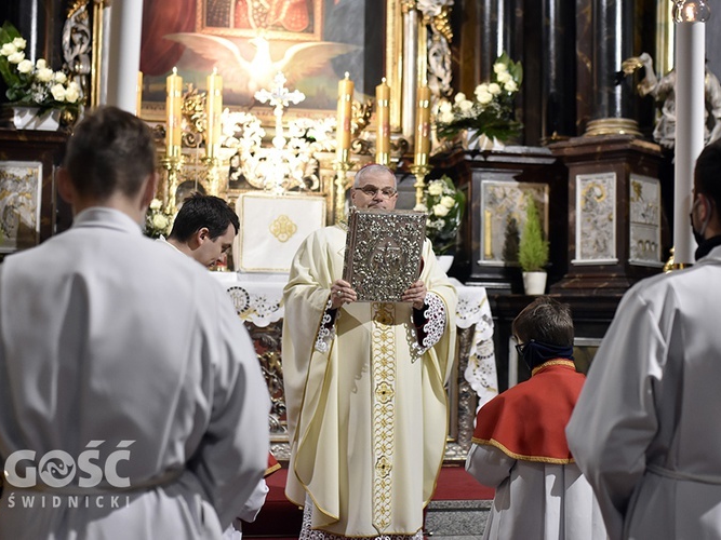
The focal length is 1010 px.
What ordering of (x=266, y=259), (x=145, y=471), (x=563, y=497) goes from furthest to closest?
(x=266, y=259), (x=563, y=497), (x=145, y=471)

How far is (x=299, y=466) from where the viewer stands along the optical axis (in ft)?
15.0

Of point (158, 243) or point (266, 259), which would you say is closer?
point (158, 243)

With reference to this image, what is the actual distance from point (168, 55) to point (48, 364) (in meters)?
6.51

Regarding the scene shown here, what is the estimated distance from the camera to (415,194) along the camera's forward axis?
7.96m

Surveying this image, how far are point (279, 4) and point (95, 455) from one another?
6.80m

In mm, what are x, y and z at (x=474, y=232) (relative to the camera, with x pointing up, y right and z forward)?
(288, 878, 7807)

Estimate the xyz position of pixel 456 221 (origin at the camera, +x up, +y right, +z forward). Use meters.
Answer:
(0.36, 0.72, 7.56)

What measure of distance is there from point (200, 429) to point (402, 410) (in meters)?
2.66

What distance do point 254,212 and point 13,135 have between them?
6.08ft

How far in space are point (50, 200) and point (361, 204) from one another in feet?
11.9

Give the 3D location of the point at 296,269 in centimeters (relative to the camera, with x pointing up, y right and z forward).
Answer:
(0, -30, 483)

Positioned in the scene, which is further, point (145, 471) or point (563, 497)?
point (563, 497)

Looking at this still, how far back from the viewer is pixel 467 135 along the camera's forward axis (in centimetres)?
783

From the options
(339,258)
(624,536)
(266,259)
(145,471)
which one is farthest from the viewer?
(266,259)

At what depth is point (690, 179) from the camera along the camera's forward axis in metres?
3.58

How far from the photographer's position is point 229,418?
2.05m

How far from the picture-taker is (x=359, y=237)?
4.45 meters

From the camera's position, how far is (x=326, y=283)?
481cm

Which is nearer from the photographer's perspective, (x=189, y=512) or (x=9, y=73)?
(x=189, y=512)

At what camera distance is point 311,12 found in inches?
327

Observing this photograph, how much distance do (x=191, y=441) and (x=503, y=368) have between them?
5.86 m

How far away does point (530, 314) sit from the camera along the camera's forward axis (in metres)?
3.39
